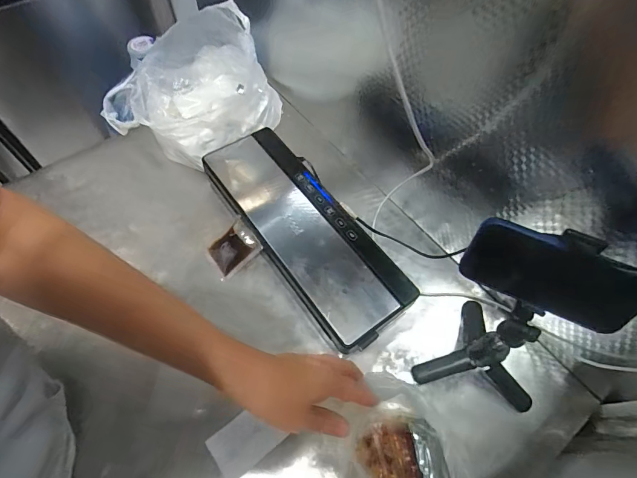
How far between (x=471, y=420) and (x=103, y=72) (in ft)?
5.132

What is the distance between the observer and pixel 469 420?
469 millimetres

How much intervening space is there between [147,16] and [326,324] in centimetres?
115.1

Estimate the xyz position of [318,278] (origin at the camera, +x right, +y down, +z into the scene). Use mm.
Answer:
(0, 52, 491)

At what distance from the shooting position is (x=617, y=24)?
1.802 ft

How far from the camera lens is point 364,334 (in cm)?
45.7

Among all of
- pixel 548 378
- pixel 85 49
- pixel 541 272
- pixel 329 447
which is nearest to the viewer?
pixel 541 272

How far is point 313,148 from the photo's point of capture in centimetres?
70.5

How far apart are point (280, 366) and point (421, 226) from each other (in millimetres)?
385

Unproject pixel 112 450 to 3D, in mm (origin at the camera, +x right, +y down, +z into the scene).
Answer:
(-242, 248, 433)

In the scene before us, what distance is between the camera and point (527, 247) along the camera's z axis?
0.347m

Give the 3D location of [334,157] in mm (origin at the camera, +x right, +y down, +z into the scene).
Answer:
(30, -152, 694)

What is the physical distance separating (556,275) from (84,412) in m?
0.545

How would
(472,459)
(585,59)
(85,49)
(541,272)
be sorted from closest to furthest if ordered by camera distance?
(541,272) → (472,459) → (585,59) → (85,49)

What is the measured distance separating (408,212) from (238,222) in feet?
0.910

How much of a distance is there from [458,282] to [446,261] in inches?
1.39

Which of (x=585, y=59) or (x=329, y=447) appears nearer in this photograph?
(x=329, y=447)

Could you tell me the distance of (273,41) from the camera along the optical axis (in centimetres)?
80.9

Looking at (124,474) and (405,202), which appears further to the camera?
(405,202)

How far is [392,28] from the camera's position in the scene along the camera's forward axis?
24.25 inches

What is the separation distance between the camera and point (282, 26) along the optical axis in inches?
30.18

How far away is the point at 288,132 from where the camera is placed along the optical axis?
2.341ft

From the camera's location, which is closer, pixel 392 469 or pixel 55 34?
pixel 392 469
